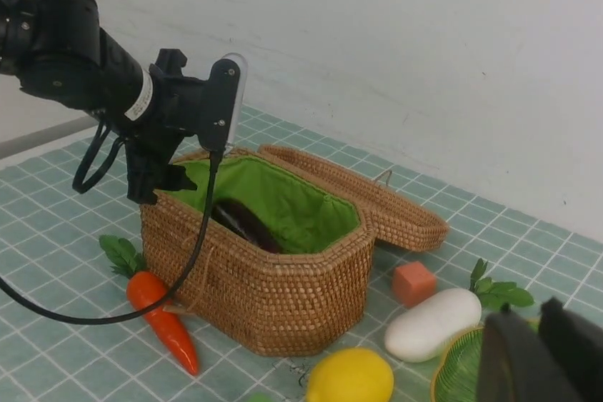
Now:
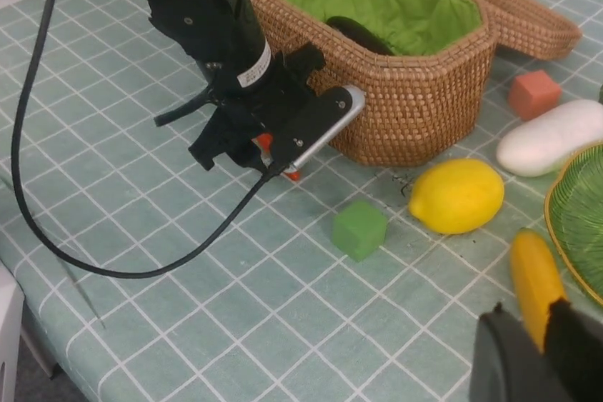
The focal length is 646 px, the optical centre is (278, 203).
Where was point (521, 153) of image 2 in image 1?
[406, 339]
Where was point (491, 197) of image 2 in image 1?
[382, 386]
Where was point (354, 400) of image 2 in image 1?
out of view
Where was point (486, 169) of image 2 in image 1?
[375, 357]
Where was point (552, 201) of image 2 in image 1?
[437, 386]
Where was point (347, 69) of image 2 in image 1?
[242, 266]
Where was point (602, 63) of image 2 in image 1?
[471, 253]
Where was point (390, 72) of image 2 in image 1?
[281, 268]
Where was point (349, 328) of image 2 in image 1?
out of view
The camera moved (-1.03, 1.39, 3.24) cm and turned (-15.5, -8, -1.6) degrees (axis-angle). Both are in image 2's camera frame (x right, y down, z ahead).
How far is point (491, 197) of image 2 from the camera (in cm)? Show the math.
Same point in image 1: (382, 386)
Lens distortion: small
Corrected for the turn = (382, 386) rotated by (15.5, 8, 1.6) degrees = (469, 213)
Shift in x = 469 − 491 = -22 px
Pixels from centre = 469 − 278 = 191 px
Depth = (focal length × move right − pixels from centre × move ahead) / shift = (646 × (-1.03) − 191 × 3.24) / (-22) = (-665.38 − 618.84) / (-22) = -1284.22 / (-22) = 58.4 cm
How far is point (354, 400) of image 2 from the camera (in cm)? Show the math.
Same point in image 1: out of view, so can't triangulate
Estimated depth ≈ 49.3 cm
